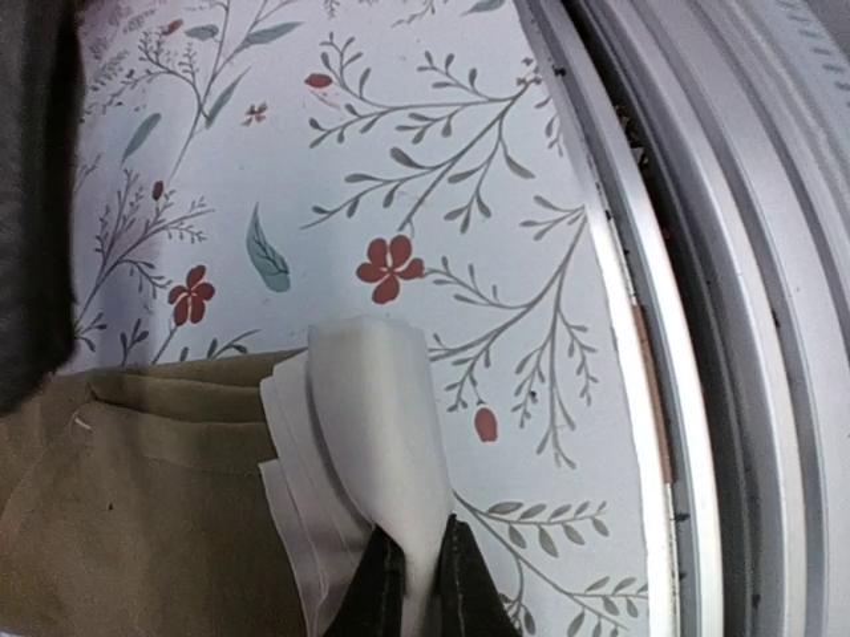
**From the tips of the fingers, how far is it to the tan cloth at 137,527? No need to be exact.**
8cm.

